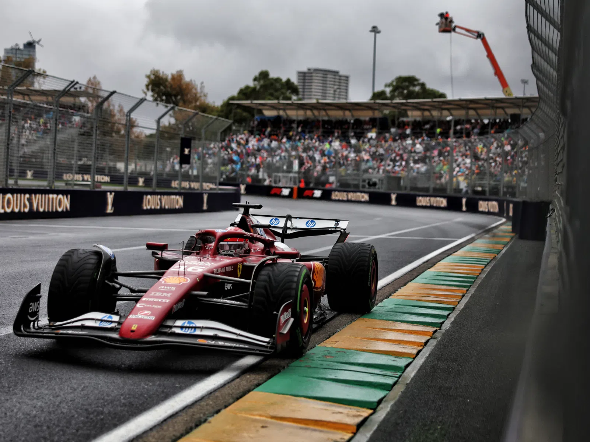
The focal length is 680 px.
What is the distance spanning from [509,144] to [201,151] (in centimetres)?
1071

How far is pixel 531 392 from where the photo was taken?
2.53 m

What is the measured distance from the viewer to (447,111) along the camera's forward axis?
4887 cm

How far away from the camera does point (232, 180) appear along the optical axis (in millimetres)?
42180

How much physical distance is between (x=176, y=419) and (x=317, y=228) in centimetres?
430

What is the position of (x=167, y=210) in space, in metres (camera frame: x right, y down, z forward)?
(-4.07, -0.34, 21.56)

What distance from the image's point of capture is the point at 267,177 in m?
41.5

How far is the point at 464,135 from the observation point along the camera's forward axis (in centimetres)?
4624

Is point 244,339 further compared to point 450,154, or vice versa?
point 450,154

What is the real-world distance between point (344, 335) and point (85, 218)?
43.3 ft

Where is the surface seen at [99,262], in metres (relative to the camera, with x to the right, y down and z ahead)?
(-1.39, 0.30, 4.83)

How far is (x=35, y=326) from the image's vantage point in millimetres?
4377

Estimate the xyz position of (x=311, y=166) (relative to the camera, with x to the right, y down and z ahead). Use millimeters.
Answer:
(1032, -3297, 41088)

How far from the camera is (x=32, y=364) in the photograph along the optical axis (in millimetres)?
4143

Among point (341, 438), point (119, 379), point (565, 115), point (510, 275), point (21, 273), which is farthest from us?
point (510, 275)

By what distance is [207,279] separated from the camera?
4.81 m

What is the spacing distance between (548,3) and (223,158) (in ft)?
119

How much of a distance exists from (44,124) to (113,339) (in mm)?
13638

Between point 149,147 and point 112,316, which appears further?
point 149,147

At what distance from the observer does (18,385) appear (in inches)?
146

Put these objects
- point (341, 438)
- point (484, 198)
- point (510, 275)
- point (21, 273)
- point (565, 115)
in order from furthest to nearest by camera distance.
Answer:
point (484, 198) → point (510, 275) → point (21, 273) → point (565, 115) → point (341, 438)

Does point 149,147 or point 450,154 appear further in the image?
point 450,154

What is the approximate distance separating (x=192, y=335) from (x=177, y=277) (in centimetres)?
68
